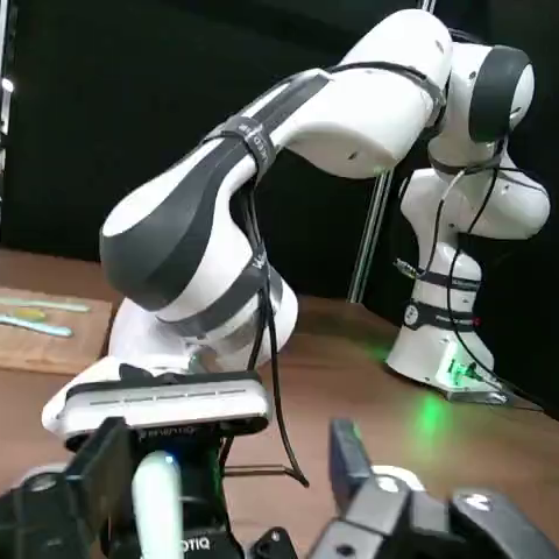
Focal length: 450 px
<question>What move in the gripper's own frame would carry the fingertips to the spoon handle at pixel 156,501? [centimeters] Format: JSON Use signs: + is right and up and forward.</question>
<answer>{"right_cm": -3.9, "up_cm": -5.7, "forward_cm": 4.8}</answer>
